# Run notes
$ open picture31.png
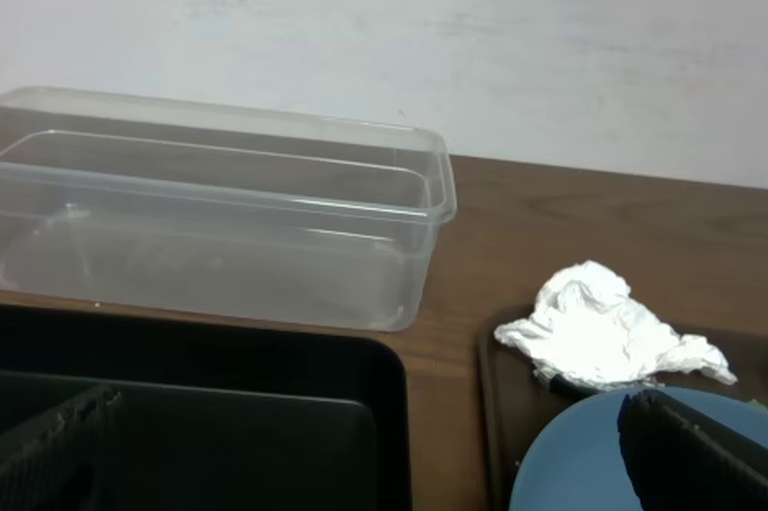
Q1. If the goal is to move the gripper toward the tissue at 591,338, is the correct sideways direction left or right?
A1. right

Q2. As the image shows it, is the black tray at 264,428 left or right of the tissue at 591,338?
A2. left

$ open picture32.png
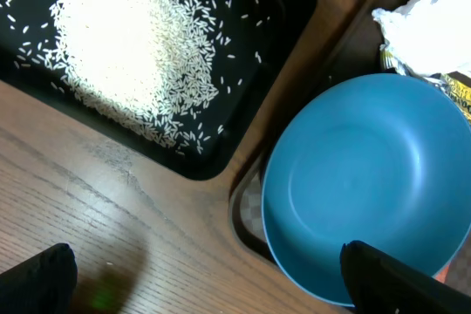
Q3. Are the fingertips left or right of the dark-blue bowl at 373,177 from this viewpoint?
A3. left

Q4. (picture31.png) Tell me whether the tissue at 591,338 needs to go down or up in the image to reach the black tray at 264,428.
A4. down

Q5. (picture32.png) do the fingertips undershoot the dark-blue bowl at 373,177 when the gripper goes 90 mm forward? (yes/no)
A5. yes

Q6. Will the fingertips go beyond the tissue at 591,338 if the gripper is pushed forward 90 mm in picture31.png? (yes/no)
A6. no

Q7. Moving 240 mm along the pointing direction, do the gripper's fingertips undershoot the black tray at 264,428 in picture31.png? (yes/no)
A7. no

